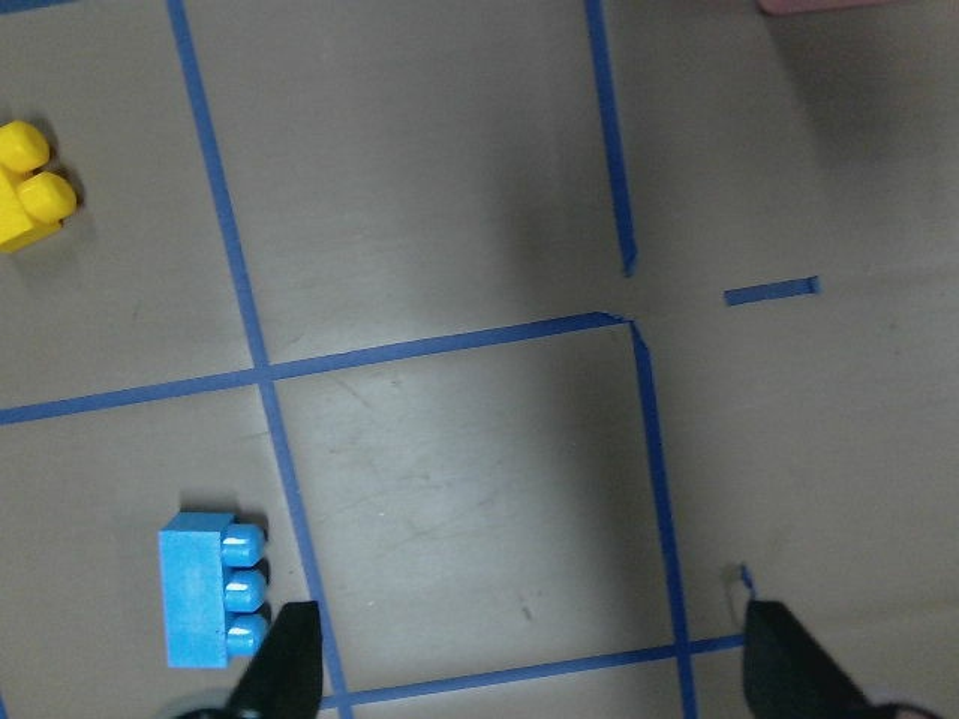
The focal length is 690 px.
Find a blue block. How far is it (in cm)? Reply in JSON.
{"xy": [212, 599], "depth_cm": 43.7}
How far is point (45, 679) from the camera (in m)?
0.48
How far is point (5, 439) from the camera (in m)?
0.45
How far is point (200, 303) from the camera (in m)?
0.43
